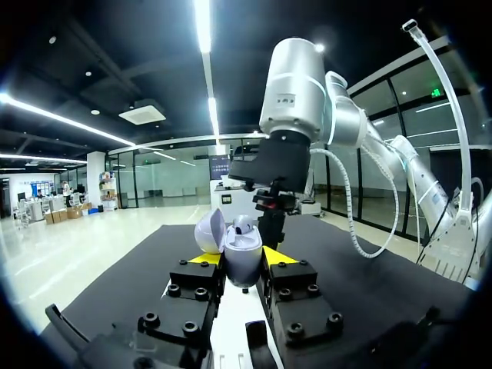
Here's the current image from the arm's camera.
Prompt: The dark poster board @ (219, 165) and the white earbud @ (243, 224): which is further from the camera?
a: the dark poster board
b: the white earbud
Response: a

